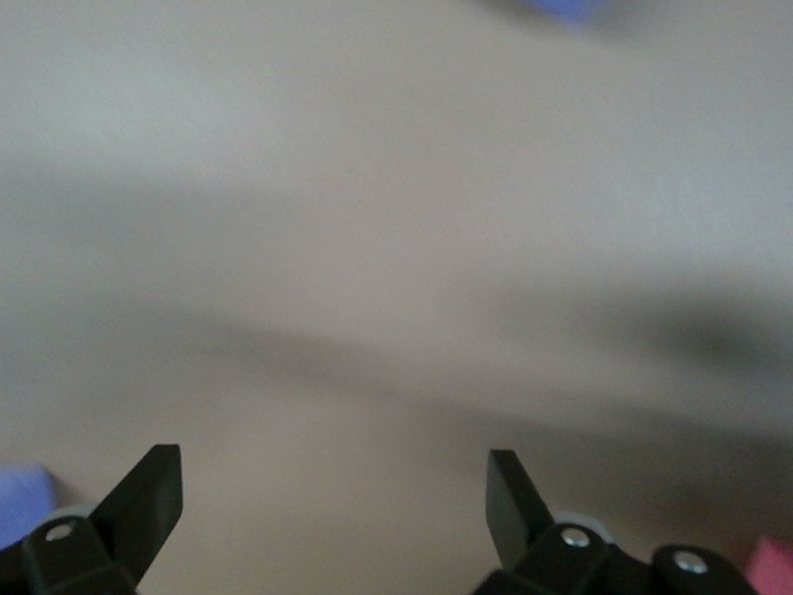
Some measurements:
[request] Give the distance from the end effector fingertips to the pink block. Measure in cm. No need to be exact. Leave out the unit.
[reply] 27
